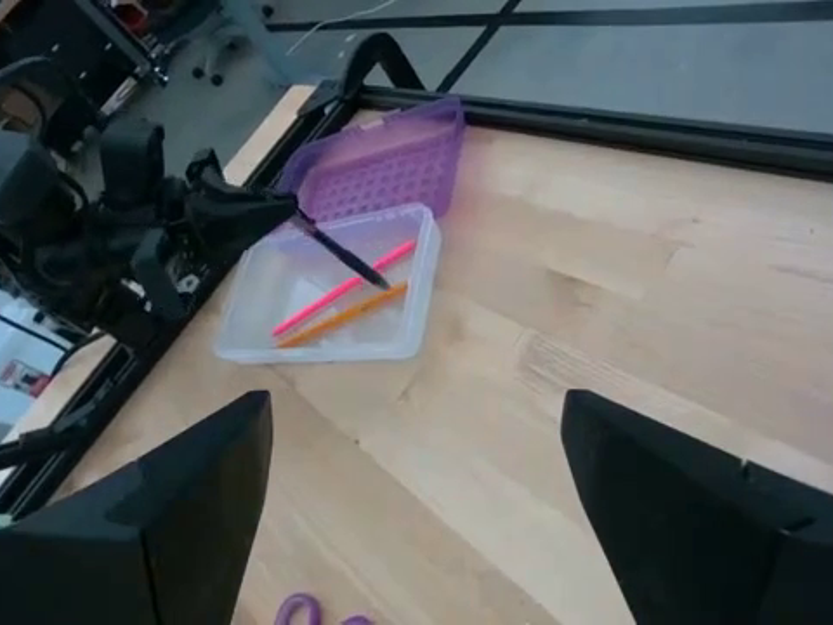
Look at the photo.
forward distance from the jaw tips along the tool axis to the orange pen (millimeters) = 358
